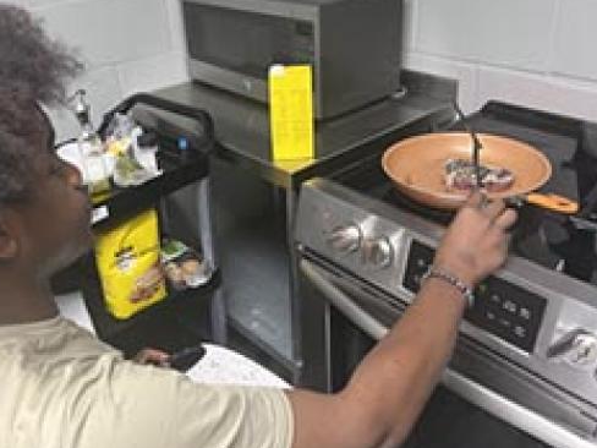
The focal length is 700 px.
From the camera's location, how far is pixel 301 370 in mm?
1277

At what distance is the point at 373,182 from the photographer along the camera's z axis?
1.12 m

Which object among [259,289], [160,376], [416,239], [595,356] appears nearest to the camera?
[160,376]

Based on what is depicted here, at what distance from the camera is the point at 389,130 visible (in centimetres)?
133

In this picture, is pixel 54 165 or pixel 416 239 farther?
pixel 416 239

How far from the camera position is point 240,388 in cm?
66

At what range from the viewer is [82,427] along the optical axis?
1.86ft

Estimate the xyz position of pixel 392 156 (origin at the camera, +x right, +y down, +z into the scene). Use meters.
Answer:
(0.15, -0.11, 1.11)

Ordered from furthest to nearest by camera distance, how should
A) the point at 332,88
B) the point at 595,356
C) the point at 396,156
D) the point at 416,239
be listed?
the point at 332,88
the point at 396,156
the point at 416,239
the point at 595,356

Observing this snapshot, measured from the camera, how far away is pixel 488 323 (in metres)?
0.85

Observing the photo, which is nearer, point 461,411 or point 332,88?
point 461,411

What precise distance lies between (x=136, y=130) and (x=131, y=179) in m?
0.15

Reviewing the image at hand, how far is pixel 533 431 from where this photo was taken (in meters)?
0.82

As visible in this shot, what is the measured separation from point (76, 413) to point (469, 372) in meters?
0.51

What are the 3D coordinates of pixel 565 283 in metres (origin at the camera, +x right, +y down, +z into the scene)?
(0.30, 0.07, 0.80)

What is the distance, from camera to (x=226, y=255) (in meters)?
1.71

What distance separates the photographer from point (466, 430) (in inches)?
38.4

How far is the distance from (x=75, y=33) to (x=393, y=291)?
86 cm

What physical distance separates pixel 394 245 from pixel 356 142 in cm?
39

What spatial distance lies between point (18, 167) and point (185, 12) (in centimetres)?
101

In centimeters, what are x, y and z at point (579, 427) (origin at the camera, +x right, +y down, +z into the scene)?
(31, 23, 80)

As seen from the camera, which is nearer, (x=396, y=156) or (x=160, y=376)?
(x=160, y=376)

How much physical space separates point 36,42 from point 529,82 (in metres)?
0.94
